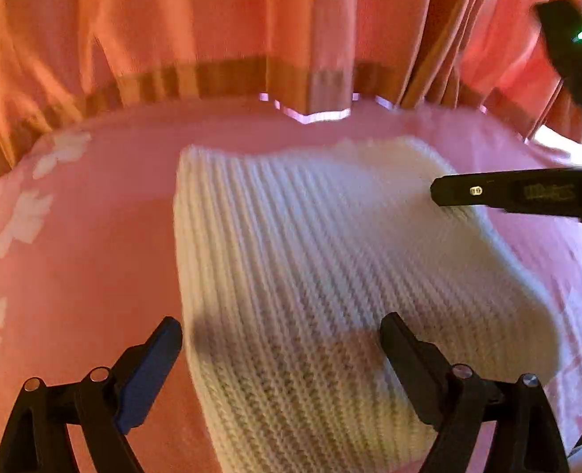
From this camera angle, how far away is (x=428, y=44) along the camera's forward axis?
35.9 centimetres

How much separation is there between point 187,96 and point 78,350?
14.86 inches

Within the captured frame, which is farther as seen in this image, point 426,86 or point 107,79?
point 426,86

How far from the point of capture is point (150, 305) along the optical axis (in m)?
0.197

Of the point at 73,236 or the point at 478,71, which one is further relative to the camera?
the point at 478,71

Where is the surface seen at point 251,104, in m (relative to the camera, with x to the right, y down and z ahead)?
(-0.061, -0.211, 0.397)

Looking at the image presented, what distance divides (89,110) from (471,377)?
1.663 feet

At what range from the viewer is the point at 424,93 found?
1.408ft

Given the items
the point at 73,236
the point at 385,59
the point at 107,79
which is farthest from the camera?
the point at 385,59

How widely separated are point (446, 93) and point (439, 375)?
60.6 cm

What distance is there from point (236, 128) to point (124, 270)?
249mm

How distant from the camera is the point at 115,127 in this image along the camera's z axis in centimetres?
33.9

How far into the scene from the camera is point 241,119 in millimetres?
374

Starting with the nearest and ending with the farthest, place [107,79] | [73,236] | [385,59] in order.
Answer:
1. [73,236]
2. [107,79]
3. [385,59]

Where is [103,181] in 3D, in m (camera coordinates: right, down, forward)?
(-0.235, -0.070, 0.279)

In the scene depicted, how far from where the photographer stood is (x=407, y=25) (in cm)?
31.0

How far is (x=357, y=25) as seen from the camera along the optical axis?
1.024 ft

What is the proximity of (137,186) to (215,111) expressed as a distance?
17.8 centimetres

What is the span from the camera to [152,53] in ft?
0.919

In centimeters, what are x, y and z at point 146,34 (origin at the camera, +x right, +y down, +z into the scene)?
(-18.9, -27.2, 25.0)

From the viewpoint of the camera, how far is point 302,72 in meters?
0.327

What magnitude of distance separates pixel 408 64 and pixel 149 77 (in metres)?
0.420

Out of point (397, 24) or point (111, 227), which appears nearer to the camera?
point (111, 227)
